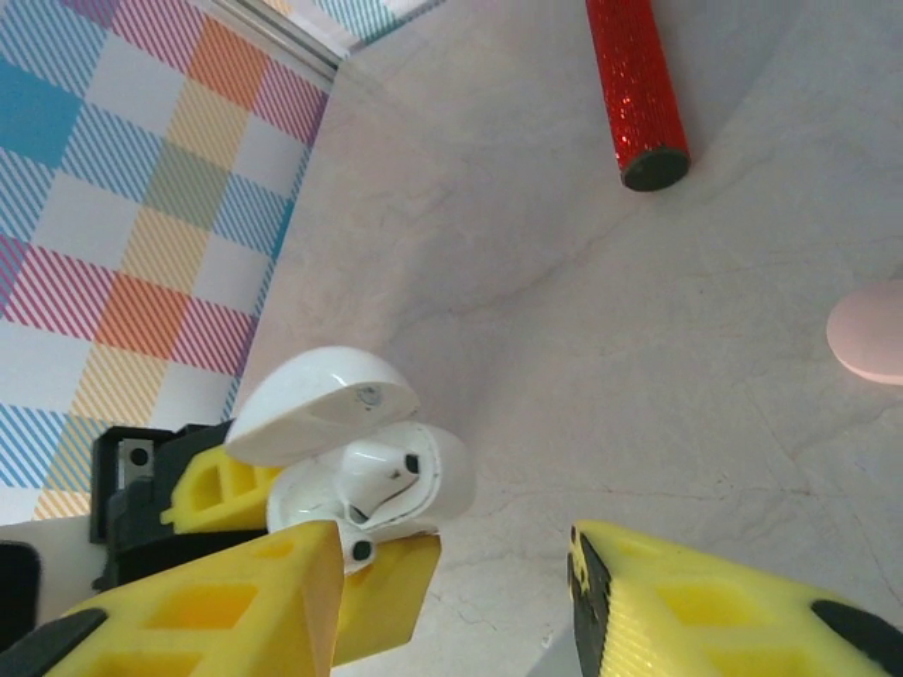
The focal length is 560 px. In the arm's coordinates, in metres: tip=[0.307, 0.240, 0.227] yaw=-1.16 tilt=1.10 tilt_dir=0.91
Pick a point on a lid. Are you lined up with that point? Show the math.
Lid: pixel (330, 395)
Going straight down, the gripper lands at: (806, 575)
Offset right in the picture ~ -0.022 m
Offset up in the picture ~ 0.029 m
Picture right, in the arm's axes = (cos(yaw), sin(yaw)) = (cos(-1.16), sin(-1.16)) = (0.399, -0.917)
Picture up, in the arm's axes = (-sin(yaw), cos(yaw)) = (0.917, 0.399)
Move = offset right * picture right + offset up * picture up = -0.022 * (0.399, -0.917) + 0.029 * (0.917, 0.399) = (0.018, 0.032) m
New position = tip + move = (0.307, 0.240) + (0.018, 0.032) = (0.325, 0.272) m
Distance to move = sqrt(0.018**2 + 0.032**2) = 0.037 m
Lined up (within 0.02 m)? 0.037 >= 0.02, so no
